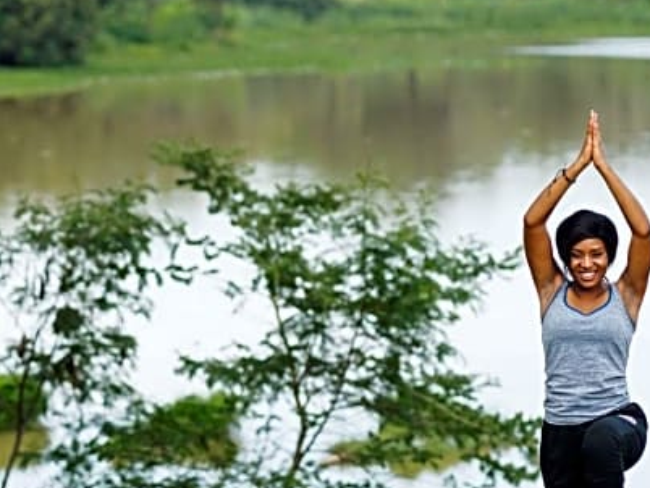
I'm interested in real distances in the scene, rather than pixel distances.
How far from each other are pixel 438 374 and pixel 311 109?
37751mm

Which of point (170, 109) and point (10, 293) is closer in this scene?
point (10, 293)

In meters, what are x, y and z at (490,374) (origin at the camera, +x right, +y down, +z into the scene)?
(1.63, 1.28, 21.98)

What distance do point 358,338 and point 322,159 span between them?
2364 cm

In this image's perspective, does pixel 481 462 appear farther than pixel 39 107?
No

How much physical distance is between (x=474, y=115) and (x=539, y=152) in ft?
30.0

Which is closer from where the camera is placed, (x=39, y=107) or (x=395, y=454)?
(x=395, y=454)

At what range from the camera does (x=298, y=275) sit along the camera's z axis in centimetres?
1614

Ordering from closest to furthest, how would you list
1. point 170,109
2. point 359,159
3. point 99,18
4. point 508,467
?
point 508,467 < point 359,159 < point 170,109 < point 99,18

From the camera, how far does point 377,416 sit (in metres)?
17.0

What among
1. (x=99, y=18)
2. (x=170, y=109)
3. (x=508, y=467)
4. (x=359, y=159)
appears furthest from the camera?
(x=99, y=18)

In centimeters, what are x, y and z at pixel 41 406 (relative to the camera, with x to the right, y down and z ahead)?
(-222, 127, 1735)

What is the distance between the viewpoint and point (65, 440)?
19047mm

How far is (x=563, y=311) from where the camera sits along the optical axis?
7.81m

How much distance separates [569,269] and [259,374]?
8638 millimetres

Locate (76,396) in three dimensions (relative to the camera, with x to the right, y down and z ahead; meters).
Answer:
(-1.87, 1.15, 16.70)

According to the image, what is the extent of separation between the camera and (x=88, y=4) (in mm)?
64957

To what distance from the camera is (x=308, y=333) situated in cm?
1632

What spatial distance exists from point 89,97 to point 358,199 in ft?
136

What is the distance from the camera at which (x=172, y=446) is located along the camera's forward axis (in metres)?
16.3

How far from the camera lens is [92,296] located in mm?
16921

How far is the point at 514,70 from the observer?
67.6 meters

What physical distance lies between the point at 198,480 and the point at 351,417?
10.4ft
